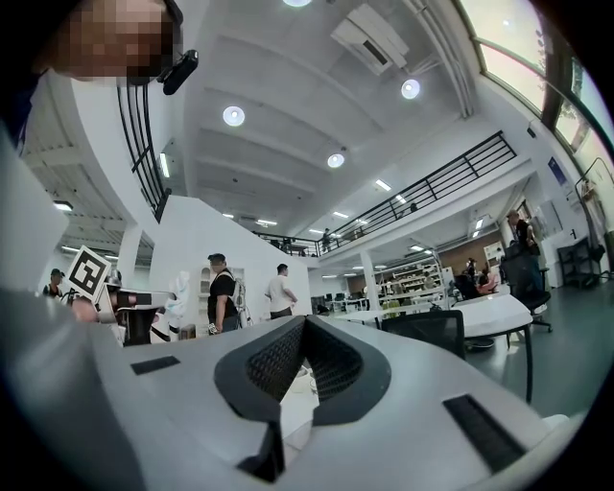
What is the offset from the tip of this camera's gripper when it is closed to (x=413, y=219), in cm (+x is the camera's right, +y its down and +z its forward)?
(290.0, -72.2, 325.4)

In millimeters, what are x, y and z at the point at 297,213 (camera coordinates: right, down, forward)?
(-577, -1886, 8794)

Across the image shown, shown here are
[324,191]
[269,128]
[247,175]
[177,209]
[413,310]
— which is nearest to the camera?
[177,209]

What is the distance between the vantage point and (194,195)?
5.88 m

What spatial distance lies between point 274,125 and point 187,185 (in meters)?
4.42

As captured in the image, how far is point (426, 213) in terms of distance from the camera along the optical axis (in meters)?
3.07

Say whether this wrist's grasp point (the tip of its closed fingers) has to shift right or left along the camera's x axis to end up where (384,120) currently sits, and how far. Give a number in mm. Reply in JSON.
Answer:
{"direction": "right", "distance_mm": 2586}

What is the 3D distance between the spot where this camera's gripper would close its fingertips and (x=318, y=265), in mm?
6290

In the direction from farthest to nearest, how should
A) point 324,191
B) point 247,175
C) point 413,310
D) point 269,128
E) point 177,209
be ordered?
point 324,191 > point 247,175 > point 269,128 > point 413,310 > point 177,209

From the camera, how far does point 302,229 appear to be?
9021 mm

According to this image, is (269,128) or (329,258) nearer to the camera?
(269,128)

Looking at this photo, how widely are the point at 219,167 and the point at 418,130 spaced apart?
302.39 inches

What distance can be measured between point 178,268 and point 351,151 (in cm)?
671.9

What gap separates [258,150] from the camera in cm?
491.9

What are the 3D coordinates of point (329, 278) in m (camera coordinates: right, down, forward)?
(1.314, 2.052, 8.282)

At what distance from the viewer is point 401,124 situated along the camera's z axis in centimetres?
357.1

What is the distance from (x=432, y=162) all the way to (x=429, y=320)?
492.5cm

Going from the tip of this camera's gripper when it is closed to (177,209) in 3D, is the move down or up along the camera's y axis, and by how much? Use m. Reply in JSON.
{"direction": "up", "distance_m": 0.951}

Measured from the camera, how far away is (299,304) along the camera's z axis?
12.302 ft

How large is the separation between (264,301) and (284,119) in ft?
18.52

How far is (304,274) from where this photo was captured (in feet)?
13.87

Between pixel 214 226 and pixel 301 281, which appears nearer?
pixel 214 226

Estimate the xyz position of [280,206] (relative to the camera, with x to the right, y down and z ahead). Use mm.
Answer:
(-1513, -2116, 7989)

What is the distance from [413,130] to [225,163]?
23.548 ft

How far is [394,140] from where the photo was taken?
397.2cm

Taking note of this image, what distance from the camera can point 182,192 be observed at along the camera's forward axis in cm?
539.1

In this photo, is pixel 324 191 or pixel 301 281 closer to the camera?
pixel 301 281
